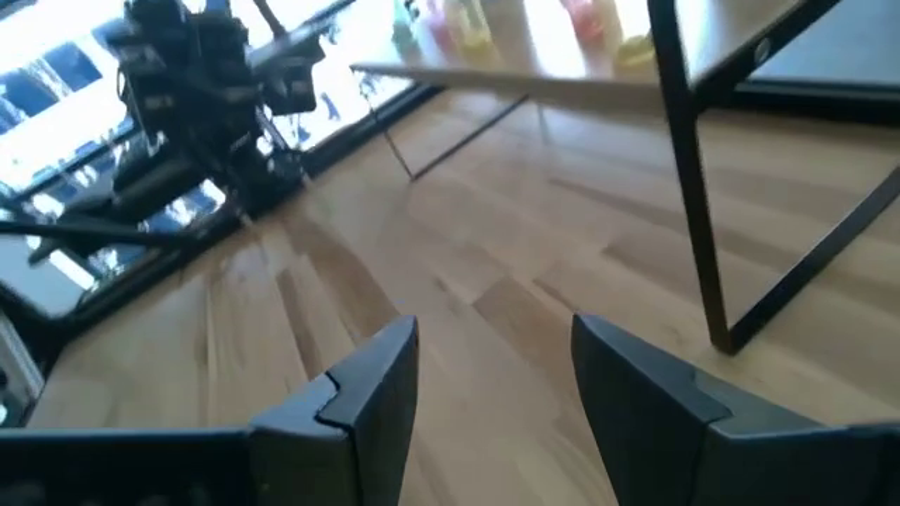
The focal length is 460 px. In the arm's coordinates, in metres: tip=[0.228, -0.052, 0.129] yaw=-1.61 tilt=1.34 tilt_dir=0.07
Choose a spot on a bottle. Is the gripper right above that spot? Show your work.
Bottle: at (464, 37)
Going straight down, the gripper lands: below the picture
Offset right in the picture ≈ 0.003 m
Offset up in the picture ≈ 0.256 m
Picture right, in the arm's axes = (cos(yaw), sin(yaw)) = (cos(-1.61), sin(-1.61)) = (-0.039, -0.999)
Picture up, in the arm's axes = (-sin(yaw), cos(yaw)) = (0.999, -0.039)
Move = offset right × picture right + offset up × picture up = 0.003 × (-0.039, -0.999) + 0.256 × (0.999, -0.039) = (0.256, -0.013) m
New position = tip + move = (0.228, -0.052) + (0.256, -0.013) = (0.484, -0.065) m
Distance to move = √(0.256² + (-0.013)²) = 0.256 m
Lined up (within 0.02 m)? 0.256 ≥ 0.02, so no
